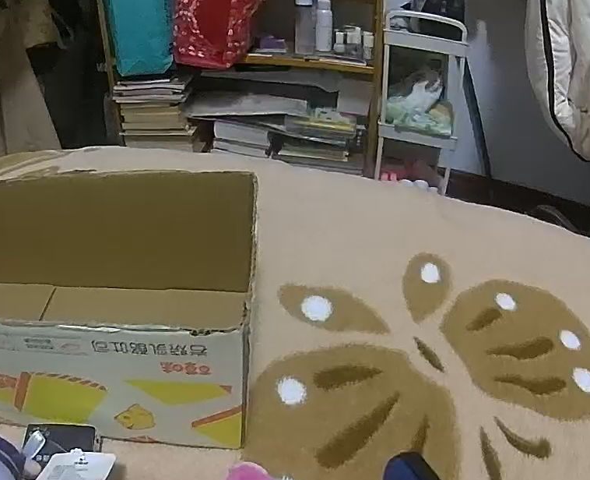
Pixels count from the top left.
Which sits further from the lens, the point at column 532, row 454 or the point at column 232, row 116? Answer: The point at column 232, row 116.
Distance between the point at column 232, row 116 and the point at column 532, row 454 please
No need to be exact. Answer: 1096 millimetres.
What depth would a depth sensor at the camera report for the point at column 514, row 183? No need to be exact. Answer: 1440 millimetres.
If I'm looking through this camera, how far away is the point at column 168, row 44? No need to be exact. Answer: 1072 millimetres.
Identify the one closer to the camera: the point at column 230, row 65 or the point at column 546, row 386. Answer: The point at column 546, row 386.
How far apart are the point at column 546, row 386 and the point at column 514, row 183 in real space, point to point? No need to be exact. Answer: 1252 millimetres.
